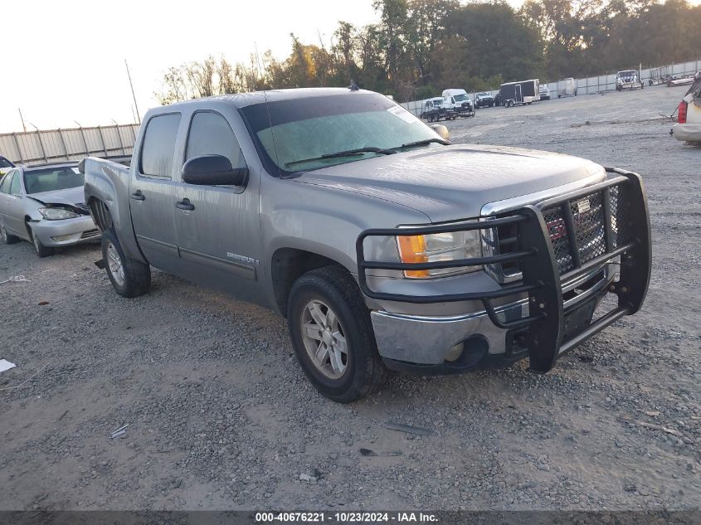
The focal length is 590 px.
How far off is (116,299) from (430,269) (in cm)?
491

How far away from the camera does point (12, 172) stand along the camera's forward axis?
10781 mm

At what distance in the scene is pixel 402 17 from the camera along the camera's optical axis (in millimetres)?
71000

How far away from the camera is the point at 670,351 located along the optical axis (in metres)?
3.84

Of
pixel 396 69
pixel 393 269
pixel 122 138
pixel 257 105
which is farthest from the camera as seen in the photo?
pixel 396 69

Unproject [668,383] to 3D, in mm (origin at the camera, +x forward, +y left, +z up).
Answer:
(3451, -1868, -712)

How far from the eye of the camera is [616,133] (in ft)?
55.6

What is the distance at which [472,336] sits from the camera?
301cm

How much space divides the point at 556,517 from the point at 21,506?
267 cm

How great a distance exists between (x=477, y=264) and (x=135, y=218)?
3878mm

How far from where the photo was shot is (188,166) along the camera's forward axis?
152 inches

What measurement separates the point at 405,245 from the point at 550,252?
27.9 inches

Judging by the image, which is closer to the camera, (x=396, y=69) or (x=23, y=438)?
(x=23, y=438)

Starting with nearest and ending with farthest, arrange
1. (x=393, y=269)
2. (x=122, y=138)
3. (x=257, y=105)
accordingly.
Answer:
(x=393, y=269) < (x=257, y=105) < (x=122, y=138)

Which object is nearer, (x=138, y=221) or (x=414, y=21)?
(x=138, y=221)

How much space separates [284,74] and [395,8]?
81.0 ft

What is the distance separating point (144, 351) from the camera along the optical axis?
16.5 ft

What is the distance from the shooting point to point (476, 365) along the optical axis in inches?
120

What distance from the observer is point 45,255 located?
381 inches

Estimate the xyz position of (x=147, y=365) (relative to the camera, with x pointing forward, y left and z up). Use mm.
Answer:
(4703, 1628, -824)

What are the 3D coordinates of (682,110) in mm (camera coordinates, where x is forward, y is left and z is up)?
(12305, -6956, 3182)

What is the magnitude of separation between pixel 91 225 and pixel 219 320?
5026 mm

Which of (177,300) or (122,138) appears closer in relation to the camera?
(177,300)
